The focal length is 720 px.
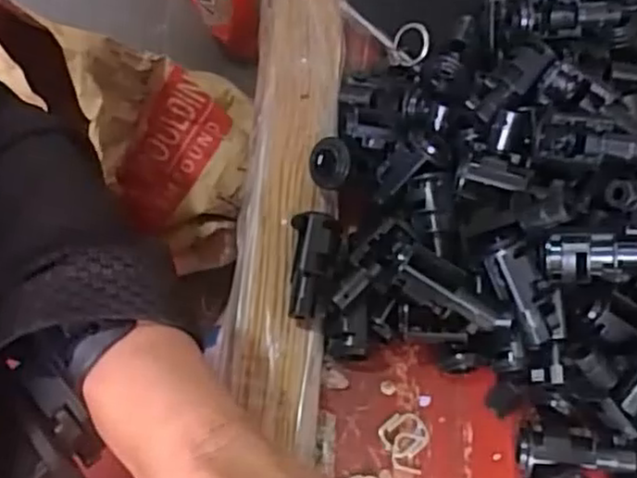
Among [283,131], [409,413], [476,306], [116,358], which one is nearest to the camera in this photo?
[116,358]

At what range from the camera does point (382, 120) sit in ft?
1.309

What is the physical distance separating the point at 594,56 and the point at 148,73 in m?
0.562

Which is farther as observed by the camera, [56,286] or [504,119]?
[504,119]

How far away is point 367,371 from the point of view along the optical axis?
0.377 metres

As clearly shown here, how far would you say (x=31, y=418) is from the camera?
0.247 meters

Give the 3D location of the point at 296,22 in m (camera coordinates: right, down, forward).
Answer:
(-0.013, -0.132, 0.439)

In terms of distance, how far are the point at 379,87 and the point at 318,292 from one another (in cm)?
13.3

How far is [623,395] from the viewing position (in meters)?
0.339

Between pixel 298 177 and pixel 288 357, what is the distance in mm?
100

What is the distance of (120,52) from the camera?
76.5 centimetres

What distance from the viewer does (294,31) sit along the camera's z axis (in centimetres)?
43.4

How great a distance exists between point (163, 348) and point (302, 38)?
0.257 m

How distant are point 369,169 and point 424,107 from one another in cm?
4.5

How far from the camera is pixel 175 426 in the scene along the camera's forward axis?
21.5cm

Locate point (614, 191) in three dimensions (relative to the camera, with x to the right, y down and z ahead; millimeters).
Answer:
(130, -21, 322)

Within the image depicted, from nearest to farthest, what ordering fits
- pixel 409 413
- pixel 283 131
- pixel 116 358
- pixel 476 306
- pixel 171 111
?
pixel 116 358 < pixel 476 306 < pixel 409 413 < pixel 283 131 < pixel 171 111

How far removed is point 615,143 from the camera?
1.115ft

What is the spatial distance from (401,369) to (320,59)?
0.187 metres

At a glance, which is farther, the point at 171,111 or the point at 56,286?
the point at 171,111

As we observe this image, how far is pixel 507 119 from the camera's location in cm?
35.9

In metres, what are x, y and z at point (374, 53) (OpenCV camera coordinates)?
(0.035, -0.115, 0.446)

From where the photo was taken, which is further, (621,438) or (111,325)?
(621,438)
